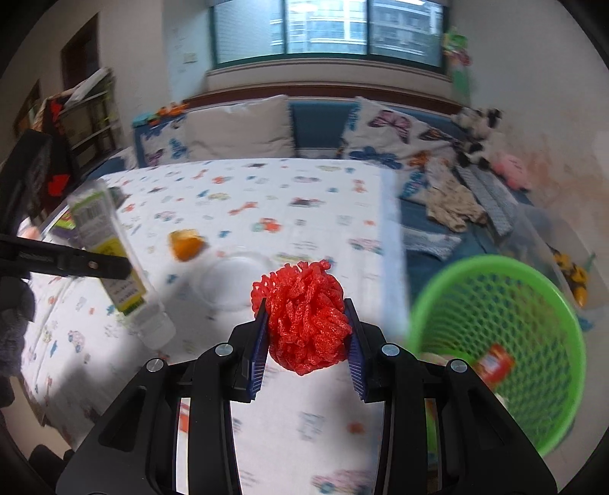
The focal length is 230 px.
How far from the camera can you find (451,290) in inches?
9.61

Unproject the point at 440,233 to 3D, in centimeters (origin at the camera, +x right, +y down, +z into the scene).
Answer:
(50.3, -4.5, 77.7)

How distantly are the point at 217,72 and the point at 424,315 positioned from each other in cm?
223.0

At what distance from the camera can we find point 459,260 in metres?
0.681

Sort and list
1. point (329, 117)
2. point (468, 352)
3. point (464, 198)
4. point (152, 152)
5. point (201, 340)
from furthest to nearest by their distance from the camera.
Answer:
point (152, 152) → point (329, 117) → point (464, 198) → point (468, 352) → point (201, 340)

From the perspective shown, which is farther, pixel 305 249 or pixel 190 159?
pixel 190 159

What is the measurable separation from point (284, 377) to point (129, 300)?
154mm

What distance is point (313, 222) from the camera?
0.359 m

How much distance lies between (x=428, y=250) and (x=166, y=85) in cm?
184.9

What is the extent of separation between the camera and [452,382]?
2.07 inches

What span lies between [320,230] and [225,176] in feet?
0.957

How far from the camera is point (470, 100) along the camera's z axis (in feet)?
3.280

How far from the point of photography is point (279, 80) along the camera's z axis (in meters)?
1.520

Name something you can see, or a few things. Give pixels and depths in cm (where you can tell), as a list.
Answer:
- white sheet (267, 198): 41.5 cm
- red foam net (305, 320)
- green mesh basket (533, 316)
- clear lid (236, 280)
- orange scrap (187, 244): 30.2 cm
- red wrapper (495, 364)

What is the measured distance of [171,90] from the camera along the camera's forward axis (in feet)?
3.899

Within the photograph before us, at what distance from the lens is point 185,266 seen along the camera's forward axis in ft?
0.969

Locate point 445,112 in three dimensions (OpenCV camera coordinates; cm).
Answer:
(90.3, -86.2, 113.8)

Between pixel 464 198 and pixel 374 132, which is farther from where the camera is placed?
pixel 374 132
